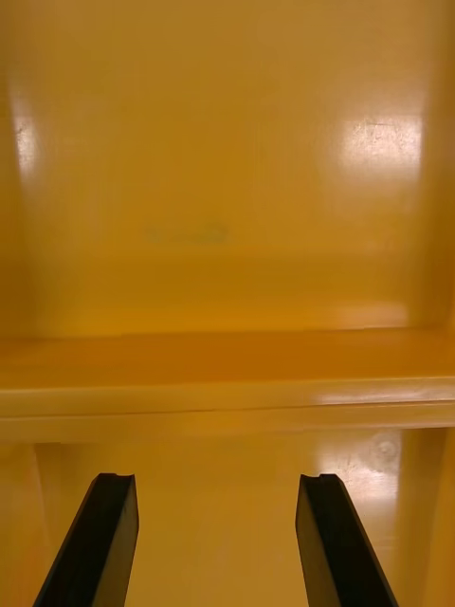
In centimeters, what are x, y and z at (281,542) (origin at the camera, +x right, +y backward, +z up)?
(4.9, -29.6, -19.1)

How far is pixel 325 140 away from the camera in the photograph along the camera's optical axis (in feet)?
0.736

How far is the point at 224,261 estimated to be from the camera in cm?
24.0

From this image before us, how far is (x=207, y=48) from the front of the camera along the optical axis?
20.9cm

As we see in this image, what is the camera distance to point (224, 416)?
0.194 m

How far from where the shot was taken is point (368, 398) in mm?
195

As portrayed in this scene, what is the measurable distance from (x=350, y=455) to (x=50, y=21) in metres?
0.339

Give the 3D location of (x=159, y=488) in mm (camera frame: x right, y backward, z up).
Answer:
(-45, -279, -139)

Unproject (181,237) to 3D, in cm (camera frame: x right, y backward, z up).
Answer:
(-2.4, -23.5, 4.1)

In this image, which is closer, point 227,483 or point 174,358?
point 174,358

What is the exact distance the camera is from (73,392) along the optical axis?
0.613 ft

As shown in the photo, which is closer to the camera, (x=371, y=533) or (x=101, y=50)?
(x=101, y=50)

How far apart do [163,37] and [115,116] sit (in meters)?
0.050

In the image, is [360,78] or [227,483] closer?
[360,78]

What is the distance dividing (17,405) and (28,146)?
0.484 ft

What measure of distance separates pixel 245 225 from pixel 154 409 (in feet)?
0.401

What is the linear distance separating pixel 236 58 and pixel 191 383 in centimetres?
18.3

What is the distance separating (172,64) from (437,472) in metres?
0.339

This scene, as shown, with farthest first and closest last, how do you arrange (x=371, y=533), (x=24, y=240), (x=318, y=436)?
(x=371, y=533) > (x=318, y=436) > (x=24, y=240)

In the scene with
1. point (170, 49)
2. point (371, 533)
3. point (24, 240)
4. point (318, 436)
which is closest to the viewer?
point (170, 49)

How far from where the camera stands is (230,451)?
0.899ft

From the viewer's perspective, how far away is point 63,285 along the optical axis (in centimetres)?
23.9

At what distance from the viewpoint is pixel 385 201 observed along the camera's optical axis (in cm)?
23.5
